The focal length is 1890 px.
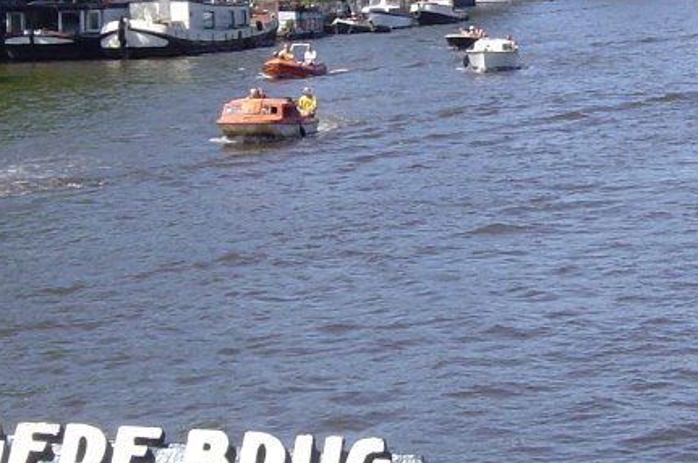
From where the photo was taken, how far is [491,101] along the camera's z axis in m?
56.5

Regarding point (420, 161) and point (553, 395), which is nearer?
point (553, 395)

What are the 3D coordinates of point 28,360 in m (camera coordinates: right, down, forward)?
(-3.85, 1.55, 23.36)

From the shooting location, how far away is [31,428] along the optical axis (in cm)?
310

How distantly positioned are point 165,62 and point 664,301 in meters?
49.8

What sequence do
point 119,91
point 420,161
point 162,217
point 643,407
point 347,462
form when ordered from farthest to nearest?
point 119,91
point 420,161
point 162,217
point 643,407
point 347,462

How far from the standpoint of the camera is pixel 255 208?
35830mm

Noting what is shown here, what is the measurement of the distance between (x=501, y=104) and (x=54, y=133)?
13.9 m

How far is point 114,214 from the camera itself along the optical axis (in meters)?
35.2

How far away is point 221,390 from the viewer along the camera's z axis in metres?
21.4

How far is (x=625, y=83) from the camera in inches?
2449

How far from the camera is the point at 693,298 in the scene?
2565cm

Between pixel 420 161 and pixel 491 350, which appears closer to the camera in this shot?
pixel 491 350

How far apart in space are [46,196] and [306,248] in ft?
26.9

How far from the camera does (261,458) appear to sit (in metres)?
2.93

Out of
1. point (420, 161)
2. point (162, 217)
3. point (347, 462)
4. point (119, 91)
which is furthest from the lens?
point (119, 91)

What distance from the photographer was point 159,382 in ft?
72.0

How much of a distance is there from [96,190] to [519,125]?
1478 cm

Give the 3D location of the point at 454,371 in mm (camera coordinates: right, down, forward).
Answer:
(1218, 1621, 21896)

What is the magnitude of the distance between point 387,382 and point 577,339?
9.95 feet

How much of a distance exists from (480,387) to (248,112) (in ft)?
84.8

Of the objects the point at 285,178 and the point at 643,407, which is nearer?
the point at 643,407

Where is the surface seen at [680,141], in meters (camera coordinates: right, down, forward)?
(7.93, -2.14, 44.67)
